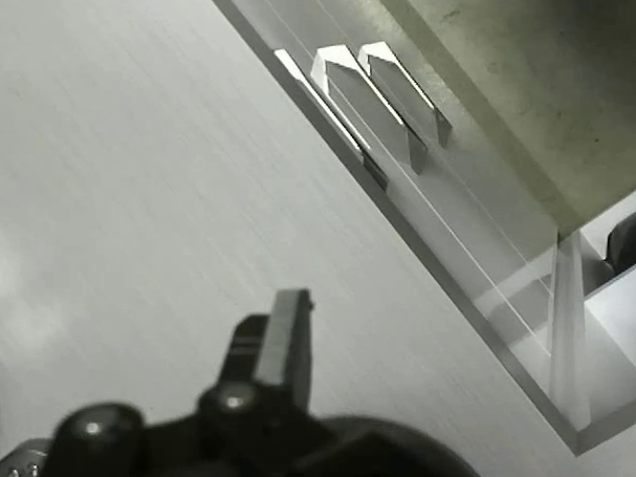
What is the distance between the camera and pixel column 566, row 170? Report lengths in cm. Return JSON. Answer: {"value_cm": 142.9}
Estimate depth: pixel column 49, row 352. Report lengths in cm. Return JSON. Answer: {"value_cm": 73.8}
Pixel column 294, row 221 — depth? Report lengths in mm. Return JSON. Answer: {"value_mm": 617}
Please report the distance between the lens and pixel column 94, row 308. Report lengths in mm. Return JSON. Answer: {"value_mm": 707}
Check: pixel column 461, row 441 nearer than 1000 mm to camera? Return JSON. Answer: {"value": true}
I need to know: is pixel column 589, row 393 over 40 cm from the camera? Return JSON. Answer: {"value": true}
